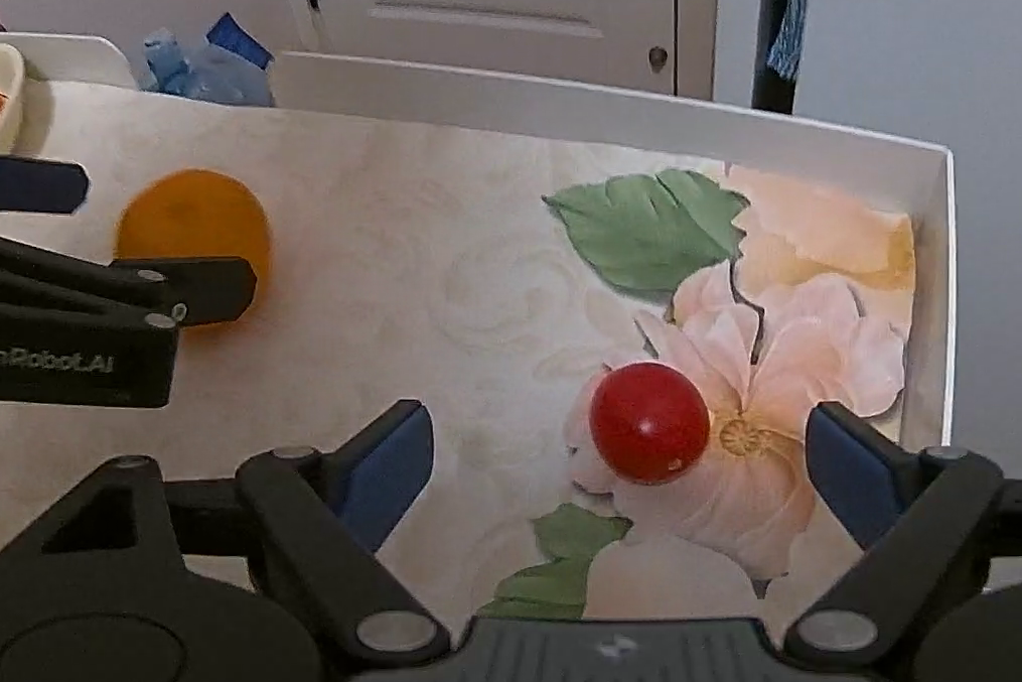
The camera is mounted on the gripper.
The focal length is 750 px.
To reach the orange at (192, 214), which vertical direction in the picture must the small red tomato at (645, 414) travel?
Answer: up
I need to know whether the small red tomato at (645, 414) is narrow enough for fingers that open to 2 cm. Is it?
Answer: nope
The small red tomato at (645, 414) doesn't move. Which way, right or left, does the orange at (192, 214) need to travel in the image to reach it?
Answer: right
